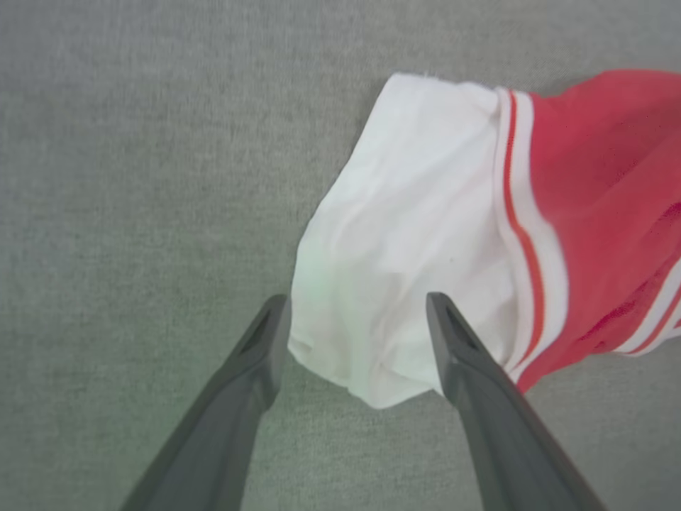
[INFO] point 189,234 depth (from camera) (m): 0.139
[INFO] est. distance point 42,465 to point 454,200 (m): 0.184
[INFO] range to point 120,99 (m): 0.144
